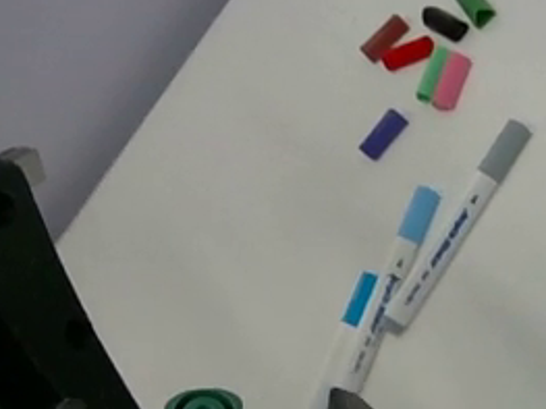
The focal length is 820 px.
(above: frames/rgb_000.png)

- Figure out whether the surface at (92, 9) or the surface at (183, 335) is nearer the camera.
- the surface at (183, 335)
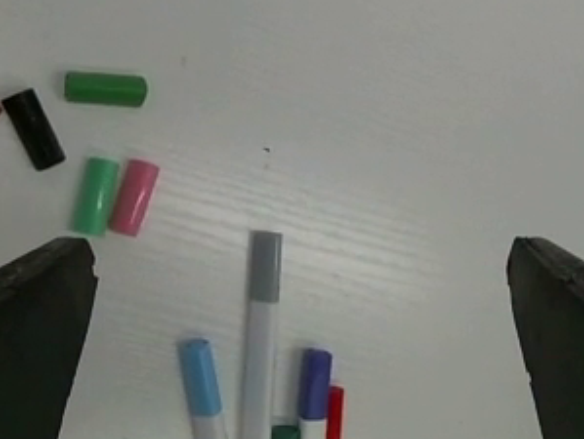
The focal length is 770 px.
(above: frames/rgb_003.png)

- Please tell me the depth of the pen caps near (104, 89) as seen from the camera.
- 298 mm
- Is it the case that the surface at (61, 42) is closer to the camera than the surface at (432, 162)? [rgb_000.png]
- nope
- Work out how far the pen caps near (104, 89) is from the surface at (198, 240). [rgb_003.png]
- 75 mm
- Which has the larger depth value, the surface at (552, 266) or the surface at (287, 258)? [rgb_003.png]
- the surface at (287, 258)
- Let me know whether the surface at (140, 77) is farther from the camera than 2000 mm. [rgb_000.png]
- nope
